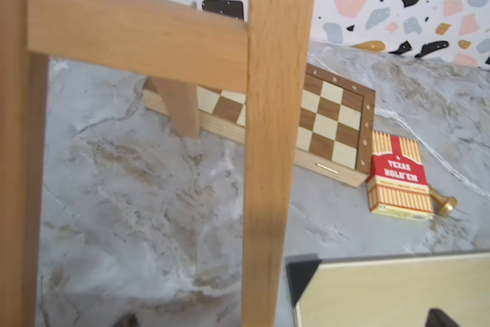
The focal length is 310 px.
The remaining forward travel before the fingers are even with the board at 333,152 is 0.222 m.
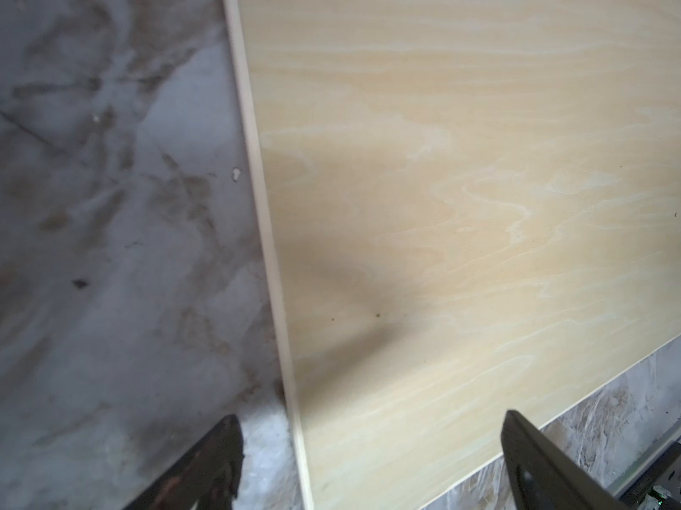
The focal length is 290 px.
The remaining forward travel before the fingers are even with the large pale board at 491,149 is 0.080 m.
